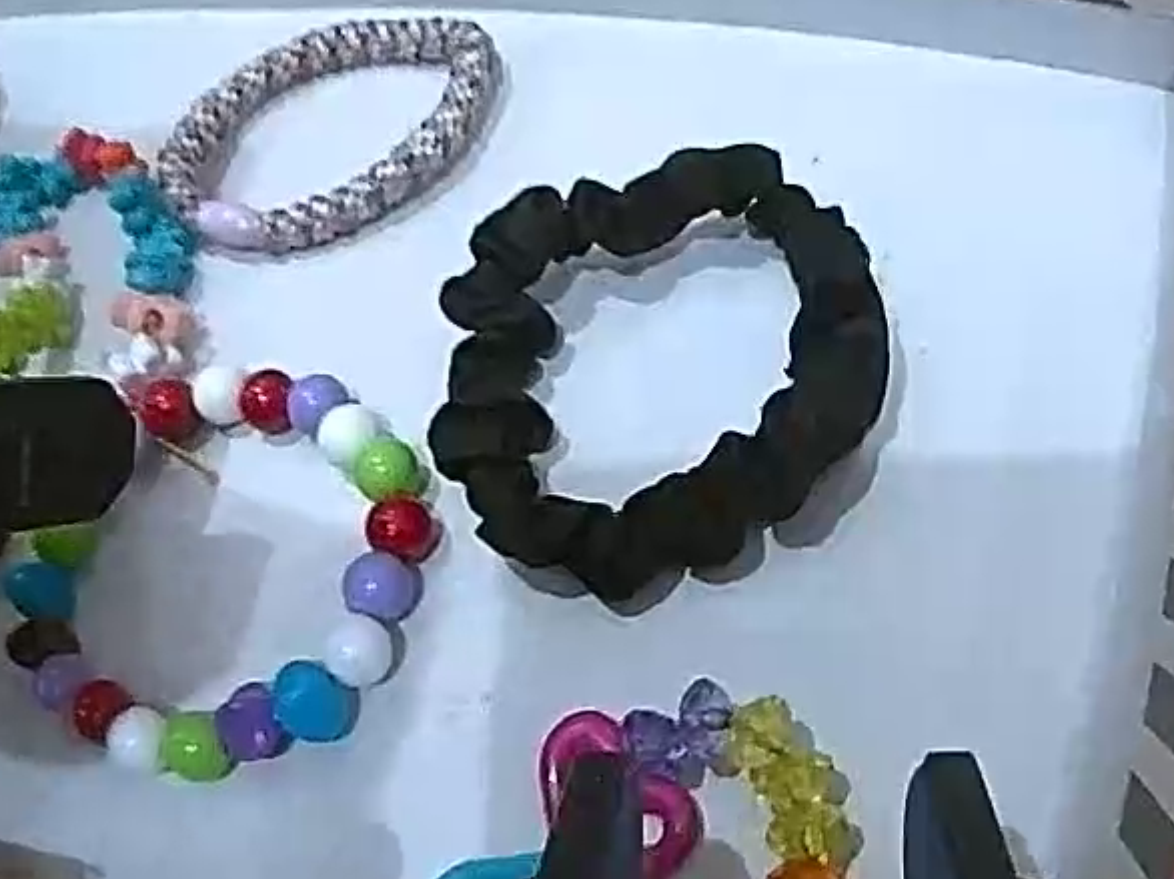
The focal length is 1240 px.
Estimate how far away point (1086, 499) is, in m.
0.159
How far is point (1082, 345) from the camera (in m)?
0.170
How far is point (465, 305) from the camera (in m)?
0.174
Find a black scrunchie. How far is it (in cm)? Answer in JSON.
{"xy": [489, 439], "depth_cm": 16.6}
